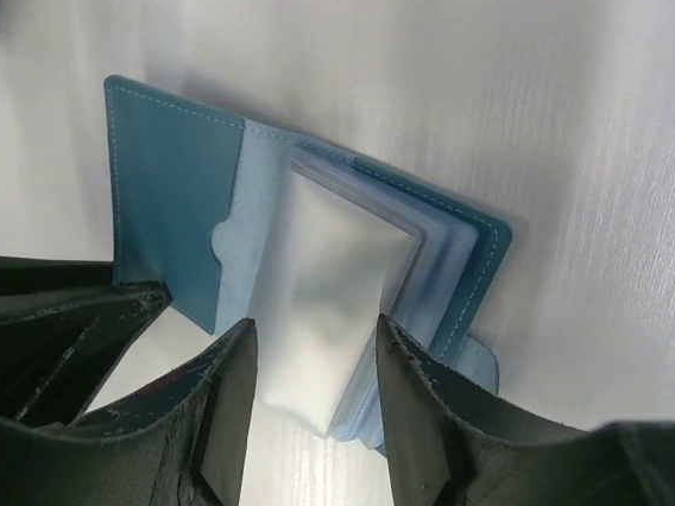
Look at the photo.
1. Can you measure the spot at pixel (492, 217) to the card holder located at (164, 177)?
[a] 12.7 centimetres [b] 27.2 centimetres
[a] 12.7 centimetres
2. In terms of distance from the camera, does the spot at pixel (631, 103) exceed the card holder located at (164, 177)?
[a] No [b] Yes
[a] No
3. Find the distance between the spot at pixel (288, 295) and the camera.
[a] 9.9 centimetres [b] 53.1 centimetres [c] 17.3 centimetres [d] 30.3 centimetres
[c] 17.3 centimetres
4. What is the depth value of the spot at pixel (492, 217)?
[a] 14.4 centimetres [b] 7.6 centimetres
[a] 14.4 centimetres
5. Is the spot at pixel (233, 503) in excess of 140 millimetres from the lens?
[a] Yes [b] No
[b] No
